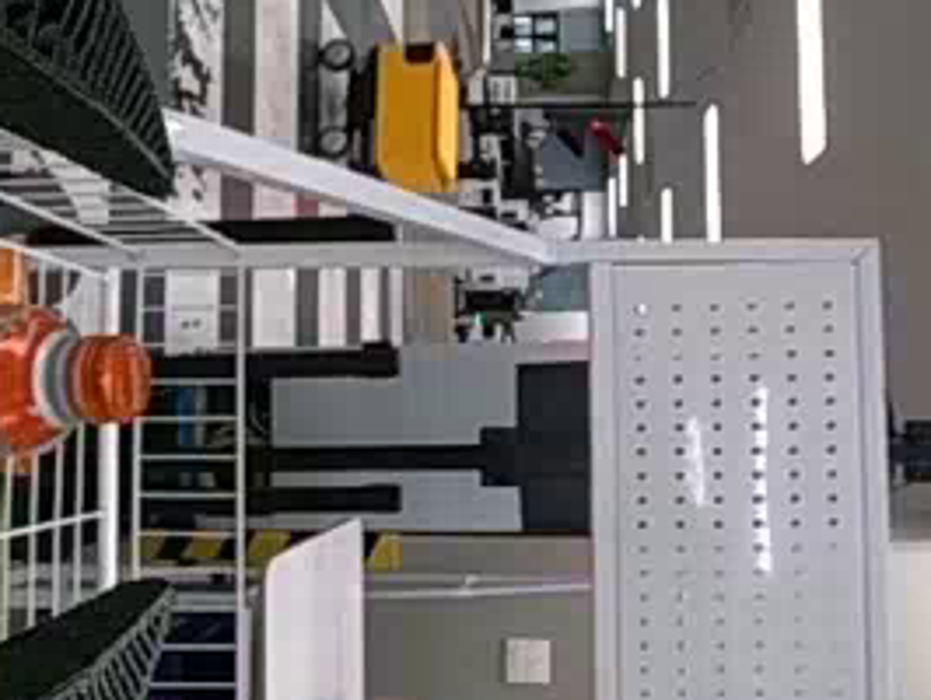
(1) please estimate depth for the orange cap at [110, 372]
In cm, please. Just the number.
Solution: 31.0
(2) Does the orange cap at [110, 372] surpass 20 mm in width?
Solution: Yes
